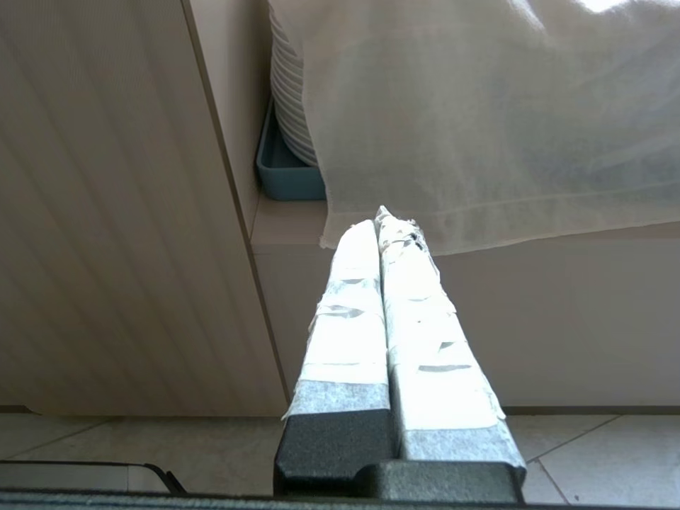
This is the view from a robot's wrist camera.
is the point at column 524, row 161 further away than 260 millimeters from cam Yes.
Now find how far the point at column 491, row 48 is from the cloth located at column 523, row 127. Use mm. The real-world distance between the cloth located at column 523, row 127 and the point at column 491, row 48 is approximately 79 millimeters.
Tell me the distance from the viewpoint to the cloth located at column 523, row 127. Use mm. Looking through the camera, the cloth located at column 523, row 127 is about 403 millimeters away.
